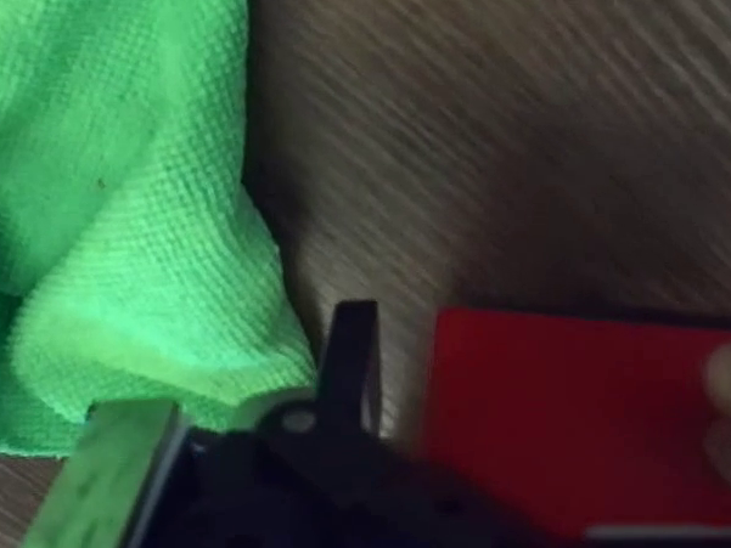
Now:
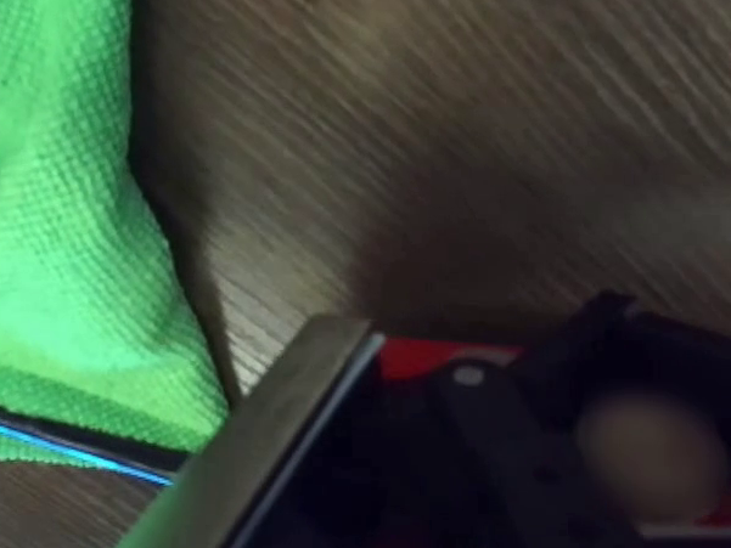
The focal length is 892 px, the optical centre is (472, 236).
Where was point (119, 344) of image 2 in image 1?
[232, 346]
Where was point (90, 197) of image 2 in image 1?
[213, 206]
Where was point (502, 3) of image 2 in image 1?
[603, 9]
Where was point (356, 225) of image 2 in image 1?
[455, 227]
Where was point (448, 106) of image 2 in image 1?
[547, 110]
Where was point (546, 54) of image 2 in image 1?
[644, 58]
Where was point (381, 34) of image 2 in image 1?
[483, 43]
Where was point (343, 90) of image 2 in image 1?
[445, 97]
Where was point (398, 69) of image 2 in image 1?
[499, 76]
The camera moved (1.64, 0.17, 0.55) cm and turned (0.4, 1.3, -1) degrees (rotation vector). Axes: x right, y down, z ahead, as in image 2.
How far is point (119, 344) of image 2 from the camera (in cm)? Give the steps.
Match in image 1: (232, 346)
Lens distortion: small
Corrected for the turn = (232, 346) rotated by (-0.4, -1.3, 1) degrees = (208, 349)
Disparity in x = 208 − 119 = 89 px
Pixels from centre = 208 − 472 = -264 px
Depth = (focal length × move right − pixels from centre × move ahead) ÷ disparity = (892 × 1.64 − (-264) × 0.55) ÷ 89 = (1462.88 − (-145.2)) ÷ 89 = 1608.08 ÷ 89 = 18.1 cm
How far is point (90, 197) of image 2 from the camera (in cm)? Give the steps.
Match in image 1: (213, 206)
Lens distortion: small
Corrected for the turn = (213, 206) rotated by (-0.4, -1.3, 1) degrees = (191, 207)
Disparity in x = 191 − 90 = 101 px
Pixels from centre = 191 − 472 = -281 px
Depth = (focal length × move right − pixels from centre × move ahead) ÷ disparity = (892 × 1.64 − (-281) × 0.55) ÷ 101 = (1462.88 − (-154.55)) ÷ 101 = 1617.43 ÷ 101 = 16.0 cm
